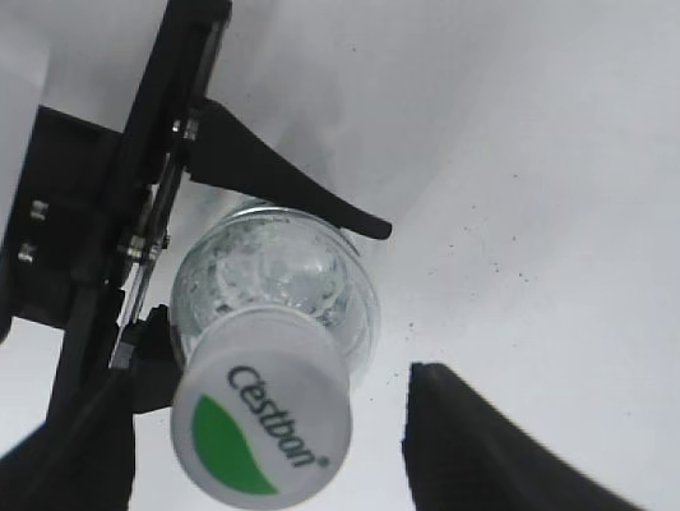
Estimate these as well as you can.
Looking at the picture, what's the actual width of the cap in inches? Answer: 1.3 inches.
